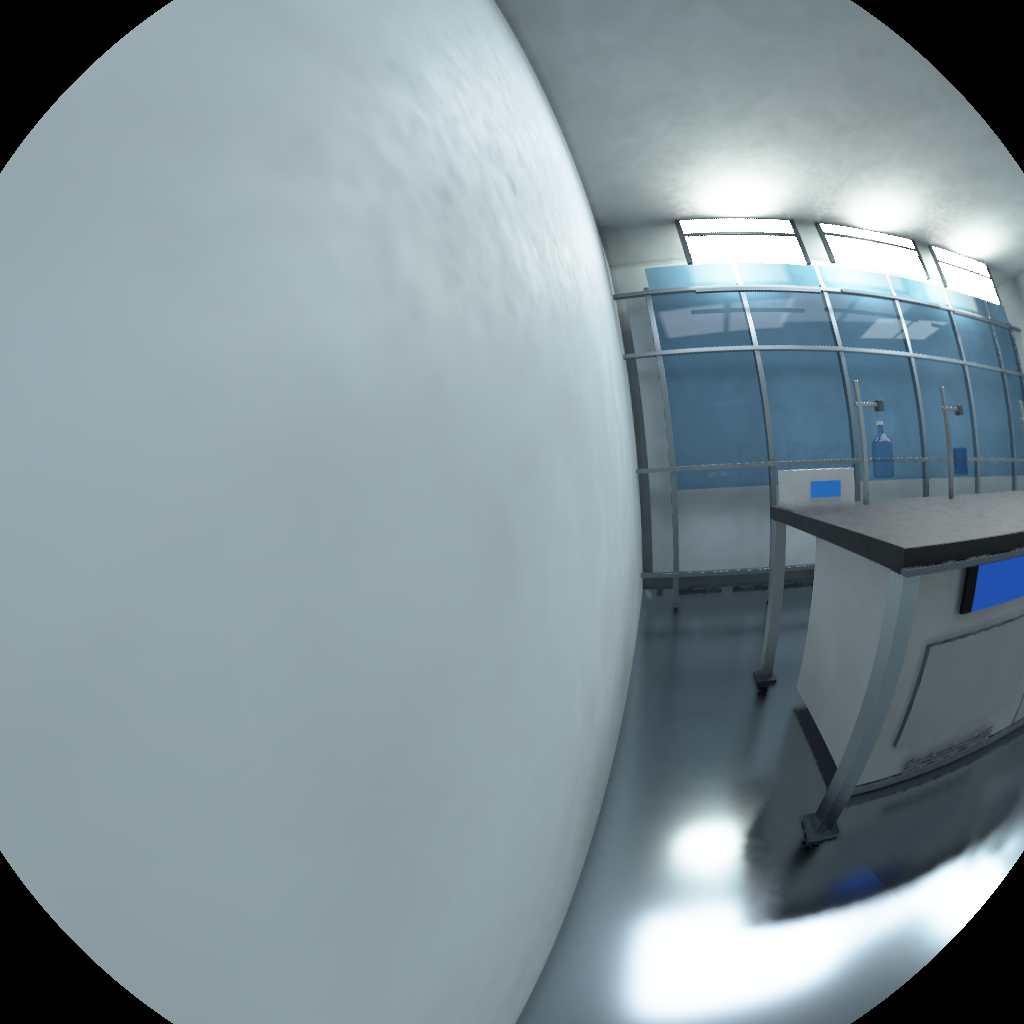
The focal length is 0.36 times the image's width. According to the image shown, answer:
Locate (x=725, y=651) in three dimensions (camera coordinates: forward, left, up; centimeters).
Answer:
(187.6, -129.3, -84.5)

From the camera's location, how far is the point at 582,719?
60.2 cm

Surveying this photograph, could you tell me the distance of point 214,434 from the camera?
91 mm

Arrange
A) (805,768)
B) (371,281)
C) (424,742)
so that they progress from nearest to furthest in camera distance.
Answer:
(371,281)
(424,742)
(805,768)

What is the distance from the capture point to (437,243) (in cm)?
21.7

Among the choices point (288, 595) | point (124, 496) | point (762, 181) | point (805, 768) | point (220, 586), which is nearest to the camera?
point (124, 496)

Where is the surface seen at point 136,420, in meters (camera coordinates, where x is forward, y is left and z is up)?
(0.064, 0.107, 0.026)

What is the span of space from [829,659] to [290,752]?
1.629 meters

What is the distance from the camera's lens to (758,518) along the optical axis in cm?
265.9

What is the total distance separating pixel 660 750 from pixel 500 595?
138.9cm

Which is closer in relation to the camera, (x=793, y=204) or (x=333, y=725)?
(x=333, y=725)

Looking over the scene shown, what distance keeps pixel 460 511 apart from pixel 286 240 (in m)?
0.189

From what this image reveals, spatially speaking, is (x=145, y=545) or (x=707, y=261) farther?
(x=707, y=261)

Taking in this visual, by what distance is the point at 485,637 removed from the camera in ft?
0.872

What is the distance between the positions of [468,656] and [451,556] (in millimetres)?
73

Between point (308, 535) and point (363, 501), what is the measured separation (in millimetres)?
35

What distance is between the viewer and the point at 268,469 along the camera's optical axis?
11.2 centimetres

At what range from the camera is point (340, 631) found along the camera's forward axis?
0.459 ft

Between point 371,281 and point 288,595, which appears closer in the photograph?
point 288,595

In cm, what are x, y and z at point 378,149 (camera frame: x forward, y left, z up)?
(14.4, 8.6, 23.3)

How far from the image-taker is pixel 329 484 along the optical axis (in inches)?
5.54

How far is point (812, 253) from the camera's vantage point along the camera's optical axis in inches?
85.20

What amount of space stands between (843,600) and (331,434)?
59.80 inches
